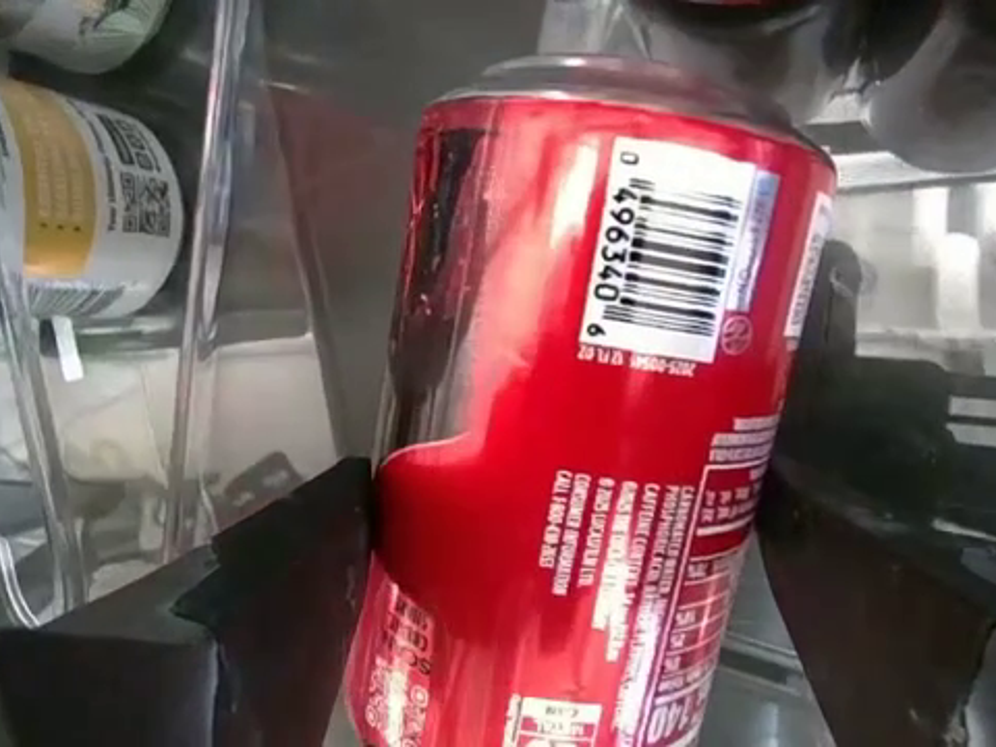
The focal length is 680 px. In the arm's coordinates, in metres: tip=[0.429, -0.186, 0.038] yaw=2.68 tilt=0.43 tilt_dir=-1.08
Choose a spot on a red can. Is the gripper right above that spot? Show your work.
Red can: at (592, 416)
Going straight down, the gripper lands at: (563, 495)
Error right in the image ~ 0.010 m
Error up in the image ~ 0.018 m
Image right, in the arm's axes = (cos(yaw), sin(yaw)) = (cos(2.68), sin(2.68)) = (-0.895, 0.445)
Image up, in the arm's axes = (-sin(yaw), cos(yaw)) = (-0.445, -0.895)
Move = error right * image right + error up * image up = 0.010 * (-0.895, 0.445) + 0.018 * (-0.445, -0.895) = (-0.017, -0.012) m
Goal = tip + move = (0.429, -0.186) + (-0.017, -0.012) = (0.412, -0.198) m
Length of the move = sqrt((-0.017)**2 + (-0.012)**2) = 0.021 m
Lined up (within 0.02 m)? 0.021 >= 0.02, so no
